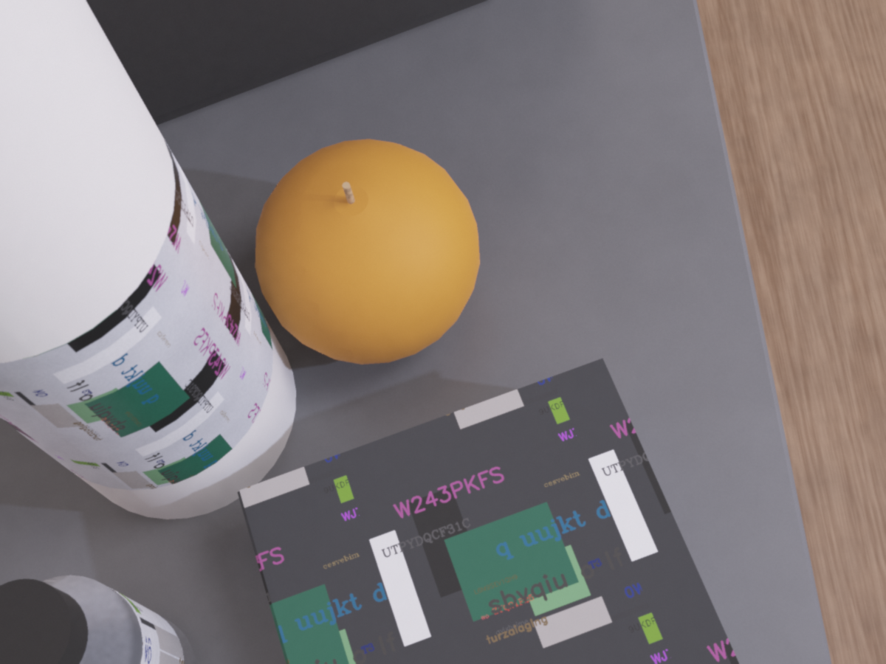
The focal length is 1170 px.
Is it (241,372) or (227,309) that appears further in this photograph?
(241,372)

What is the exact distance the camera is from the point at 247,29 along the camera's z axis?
46.5 cm

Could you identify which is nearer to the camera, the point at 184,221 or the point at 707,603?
the point at 184,221

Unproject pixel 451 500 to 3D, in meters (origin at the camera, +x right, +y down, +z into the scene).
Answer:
(0.003, 0.056, 0.389)

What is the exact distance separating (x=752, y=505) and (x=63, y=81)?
28.1cm

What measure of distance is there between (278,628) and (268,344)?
0.315 ft

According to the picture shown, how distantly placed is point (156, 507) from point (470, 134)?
19.8 cm

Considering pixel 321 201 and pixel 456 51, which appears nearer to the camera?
pixel 321 201

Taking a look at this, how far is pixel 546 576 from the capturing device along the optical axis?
377 mm

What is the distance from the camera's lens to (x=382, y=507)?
391mm

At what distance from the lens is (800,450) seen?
1.337 m

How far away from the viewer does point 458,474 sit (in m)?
0.393

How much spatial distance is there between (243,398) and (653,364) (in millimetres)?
155

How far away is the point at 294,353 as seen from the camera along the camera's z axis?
0.455 m

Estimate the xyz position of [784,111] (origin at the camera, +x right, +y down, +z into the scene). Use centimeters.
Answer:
(44.4, -28.7, 151.7)

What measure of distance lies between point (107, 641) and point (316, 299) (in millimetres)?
127

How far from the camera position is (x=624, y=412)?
396 millimetres

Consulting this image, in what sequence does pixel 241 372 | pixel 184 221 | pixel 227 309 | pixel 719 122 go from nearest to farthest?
pixel 184 221, pixel 227 309, pixel 241 372, pixel 719 122

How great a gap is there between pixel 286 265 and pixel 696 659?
18.5 cm

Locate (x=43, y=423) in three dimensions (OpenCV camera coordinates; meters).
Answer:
(-0.114, 0.026, 0.334)

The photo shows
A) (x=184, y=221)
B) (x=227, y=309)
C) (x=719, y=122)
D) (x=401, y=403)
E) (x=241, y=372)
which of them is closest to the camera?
(x=184, y=221)

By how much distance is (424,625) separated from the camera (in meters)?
0.374

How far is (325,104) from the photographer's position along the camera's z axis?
19.70 inches
